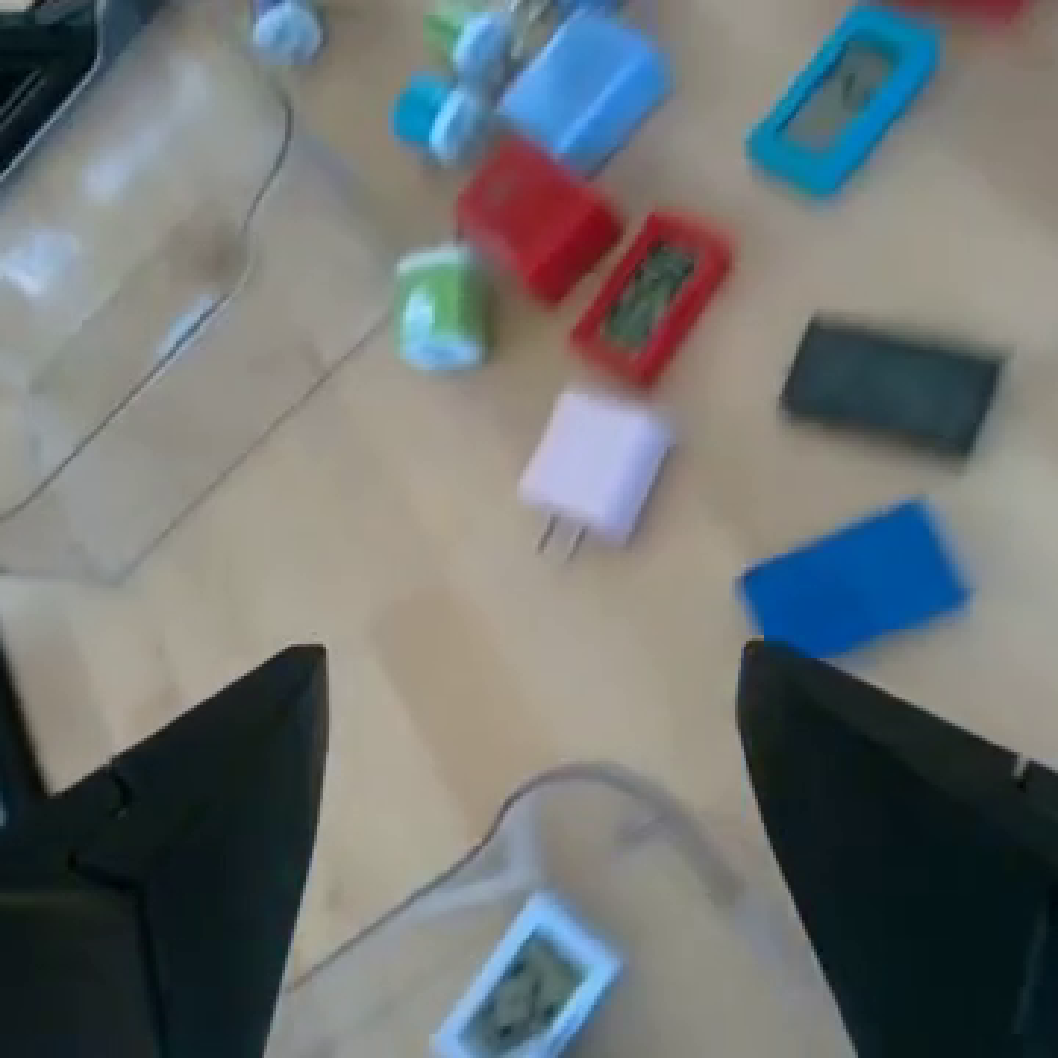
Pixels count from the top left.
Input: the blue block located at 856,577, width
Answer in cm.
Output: 3.6
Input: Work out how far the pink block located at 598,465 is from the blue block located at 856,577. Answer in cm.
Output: 9.4
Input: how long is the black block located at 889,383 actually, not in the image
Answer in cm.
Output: 6.2
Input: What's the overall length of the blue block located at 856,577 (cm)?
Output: 6.1
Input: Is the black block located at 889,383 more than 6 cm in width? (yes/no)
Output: no
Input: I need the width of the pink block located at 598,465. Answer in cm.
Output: 4.4
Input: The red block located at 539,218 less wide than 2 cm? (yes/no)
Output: no
